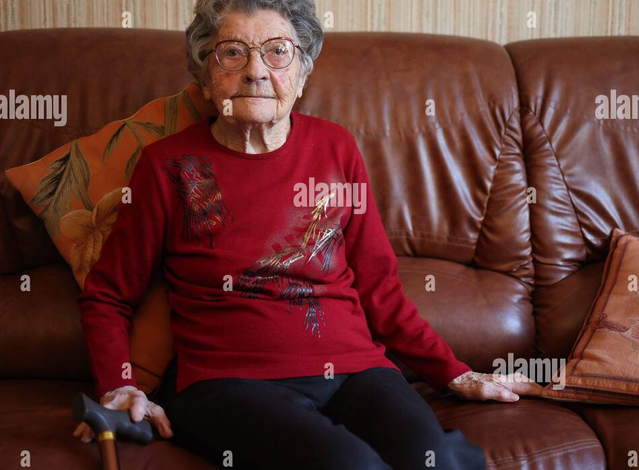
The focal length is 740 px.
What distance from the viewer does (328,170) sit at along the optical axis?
5.33 ft

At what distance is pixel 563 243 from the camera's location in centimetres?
191

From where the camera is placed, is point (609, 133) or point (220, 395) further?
point (609, 133)

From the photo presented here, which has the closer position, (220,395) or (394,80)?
(220,395)

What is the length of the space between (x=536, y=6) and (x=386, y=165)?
841mm

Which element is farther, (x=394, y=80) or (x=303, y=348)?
(x=394, y=80)

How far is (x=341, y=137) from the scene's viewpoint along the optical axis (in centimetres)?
170

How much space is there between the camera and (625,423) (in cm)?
153

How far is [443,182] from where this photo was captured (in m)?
1.93

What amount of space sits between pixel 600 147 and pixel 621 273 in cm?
35

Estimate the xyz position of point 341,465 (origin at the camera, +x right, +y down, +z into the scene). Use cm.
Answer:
(4, 37, 121)

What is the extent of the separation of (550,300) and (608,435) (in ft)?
1.50

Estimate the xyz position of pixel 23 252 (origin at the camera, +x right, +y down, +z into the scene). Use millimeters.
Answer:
(-739, 45, 1871)

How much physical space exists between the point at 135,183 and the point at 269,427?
61 centimetres

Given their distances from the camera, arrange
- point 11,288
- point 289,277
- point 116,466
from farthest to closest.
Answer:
point 11,288
point 289,277
point 116,466

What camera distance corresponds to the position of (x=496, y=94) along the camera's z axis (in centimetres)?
195

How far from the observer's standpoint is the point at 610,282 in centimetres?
177

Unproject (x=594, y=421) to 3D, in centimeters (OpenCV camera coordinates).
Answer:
(58, 39, 157)

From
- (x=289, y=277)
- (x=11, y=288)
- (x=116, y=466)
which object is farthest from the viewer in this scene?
(x=11, y=288)

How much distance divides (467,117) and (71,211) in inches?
40.0

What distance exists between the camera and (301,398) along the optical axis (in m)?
1.43

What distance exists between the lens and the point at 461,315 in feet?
6.05

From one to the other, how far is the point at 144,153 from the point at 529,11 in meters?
1.36
